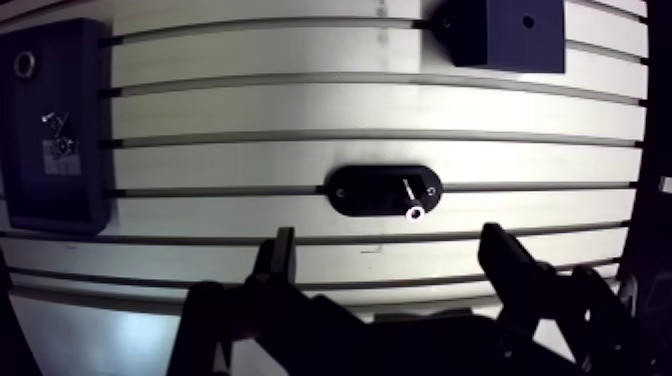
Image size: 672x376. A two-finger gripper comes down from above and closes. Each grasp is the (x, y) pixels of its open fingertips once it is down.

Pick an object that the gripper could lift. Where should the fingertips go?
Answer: [[396, 163], [398, 234]]

